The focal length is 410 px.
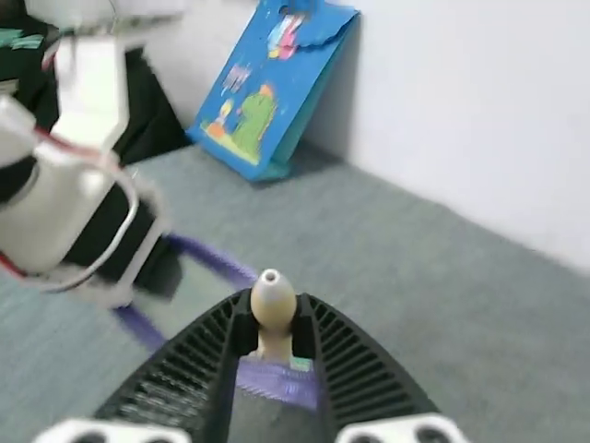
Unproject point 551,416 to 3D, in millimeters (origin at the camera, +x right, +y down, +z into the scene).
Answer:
(184, 144, 308)

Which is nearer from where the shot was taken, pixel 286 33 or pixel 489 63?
pixel 489 63

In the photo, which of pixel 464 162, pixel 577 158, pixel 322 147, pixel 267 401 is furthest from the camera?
pixel 322 147

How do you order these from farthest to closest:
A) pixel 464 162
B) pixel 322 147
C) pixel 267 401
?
pixel 322 147
pixel 464 162
pixel 267 401

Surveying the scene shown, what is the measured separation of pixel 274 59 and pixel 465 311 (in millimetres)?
439

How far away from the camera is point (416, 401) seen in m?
0.083

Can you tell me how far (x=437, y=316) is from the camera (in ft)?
1.258

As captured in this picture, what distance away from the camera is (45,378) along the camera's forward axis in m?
0.321

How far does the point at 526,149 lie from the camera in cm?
44.8

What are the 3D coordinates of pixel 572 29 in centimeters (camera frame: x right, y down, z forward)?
(24.2, -17.3, 37.2)

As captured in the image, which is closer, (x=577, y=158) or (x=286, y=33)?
(x=577, y=158)

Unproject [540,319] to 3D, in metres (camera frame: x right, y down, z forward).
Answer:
(0.218, 0.090, 0.384)

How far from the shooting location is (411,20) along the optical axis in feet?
1.602

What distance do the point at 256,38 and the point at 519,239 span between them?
474 millimetres

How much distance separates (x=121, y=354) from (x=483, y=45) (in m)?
0.458

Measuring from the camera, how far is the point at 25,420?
0.964 feet

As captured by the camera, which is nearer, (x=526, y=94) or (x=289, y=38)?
(x=526, y=94)

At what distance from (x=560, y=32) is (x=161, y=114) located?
765 mm

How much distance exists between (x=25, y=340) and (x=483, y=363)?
0.382 meters

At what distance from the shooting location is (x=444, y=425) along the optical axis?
0.074 meters

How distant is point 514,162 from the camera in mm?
463

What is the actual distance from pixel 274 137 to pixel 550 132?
335 millimetres

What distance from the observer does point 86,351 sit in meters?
0.342
